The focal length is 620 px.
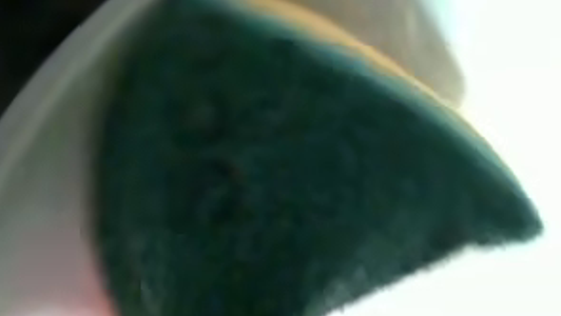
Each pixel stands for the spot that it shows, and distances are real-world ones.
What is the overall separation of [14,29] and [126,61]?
0.061 ft

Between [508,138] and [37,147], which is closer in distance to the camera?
[37,147]

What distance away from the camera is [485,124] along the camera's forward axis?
10.8 cm

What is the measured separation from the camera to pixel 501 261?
11.5cm

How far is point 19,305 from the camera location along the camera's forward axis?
9.2cm

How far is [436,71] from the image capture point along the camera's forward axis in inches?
4.06

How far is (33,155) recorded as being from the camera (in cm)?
9.0

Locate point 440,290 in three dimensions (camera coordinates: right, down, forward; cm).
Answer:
(2.8, 2.3, 11.3)

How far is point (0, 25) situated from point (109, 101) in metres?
0.02

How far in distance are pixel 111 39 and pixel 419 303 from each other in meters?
0.07

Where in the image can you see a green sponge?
[257, 221]

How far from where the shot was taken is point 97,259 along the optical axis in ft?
0.30

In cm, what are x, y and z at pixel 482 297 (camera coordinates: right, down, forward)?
(3.6, 2.5, 11.6)

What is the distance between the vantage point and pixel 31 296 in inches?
3.63

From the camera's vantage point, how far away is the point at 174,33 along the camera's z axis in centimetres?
8.8
